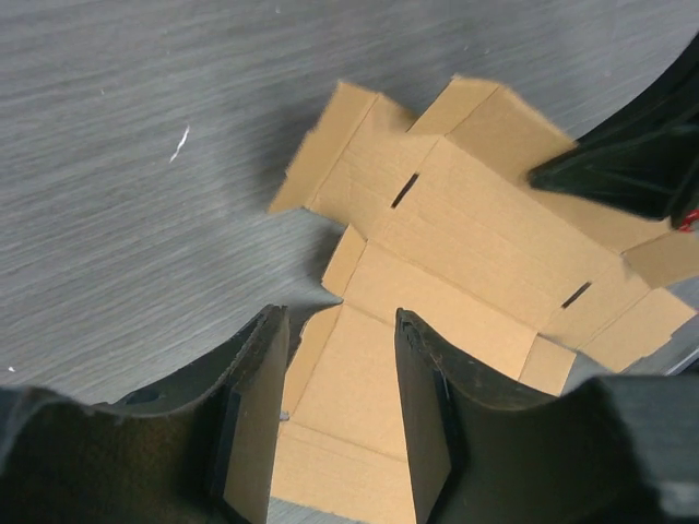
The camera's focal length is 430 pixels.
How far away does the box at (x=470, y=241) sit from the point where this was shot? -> around 32.0 cm
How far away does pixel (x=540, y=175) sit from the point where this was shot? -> around 27.5 cm
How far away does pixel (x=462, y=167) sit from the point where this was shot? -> around 28.8 cm
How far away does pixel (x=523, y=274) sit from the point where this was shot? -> around 33.8 cm
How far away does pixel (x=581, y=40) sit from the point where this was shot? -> around 39.0 cm
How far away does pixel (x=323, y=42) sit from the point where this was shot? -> around 29.6 cm
